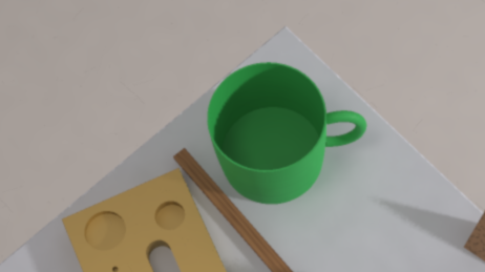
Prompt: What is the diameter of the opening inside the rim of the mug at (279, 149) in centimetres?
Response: approximately 10 centimeters

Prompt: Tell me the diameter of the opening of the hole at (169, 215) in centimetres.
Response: approximately 3 centimeters

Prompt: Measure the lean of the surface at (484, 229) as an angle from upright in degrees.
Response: approximately 31°

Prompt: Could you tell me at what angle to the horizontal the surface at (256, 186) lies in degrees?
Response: approximately 88°

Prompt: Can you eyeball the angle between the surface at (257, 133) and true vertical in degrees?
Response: approximately 90°

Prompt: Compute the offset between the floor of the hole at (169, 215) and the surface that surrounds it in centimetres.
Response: approximately 1 centimeter

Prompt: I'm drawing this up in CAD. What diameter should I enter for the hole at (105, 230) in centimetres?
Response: approximately 4 centimeters

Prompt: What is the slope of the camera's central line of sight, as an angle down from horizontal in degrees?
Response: approximately 67°

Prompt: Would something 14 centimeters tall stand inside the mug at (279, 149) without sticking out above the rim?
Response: no

